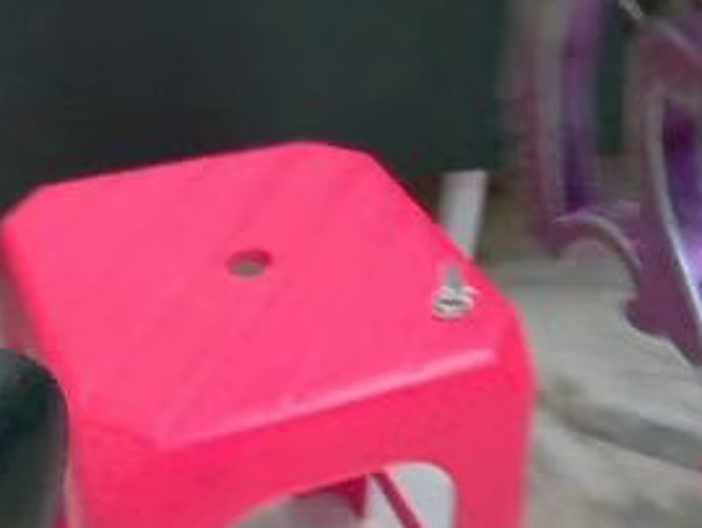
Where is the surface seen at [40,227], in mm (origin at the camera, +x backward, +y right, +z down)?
(-656, -193, -22)

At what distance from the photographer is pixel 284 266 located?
0.638m

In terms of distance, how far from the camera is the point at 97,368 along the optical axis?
1.805 feet

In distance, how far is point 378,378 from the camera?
561mm

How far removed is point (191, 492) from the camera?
53.4cm

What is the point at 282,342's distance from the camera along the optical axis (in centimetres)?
57.9

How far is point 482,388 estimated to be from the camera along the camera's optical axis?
58.7cm

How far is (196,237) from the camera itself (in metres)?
0.658

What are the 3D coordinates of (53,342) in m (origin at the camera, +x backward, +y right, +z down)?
(-0.570, -0.163, 0.043)

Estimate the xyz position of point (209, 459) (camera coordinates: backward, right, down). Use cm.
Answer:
(-52.9, -7.2, 10.0)

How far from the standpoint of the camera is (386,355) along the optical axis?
0.576 m

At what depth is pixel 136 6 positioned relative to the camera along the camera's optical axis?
969mm
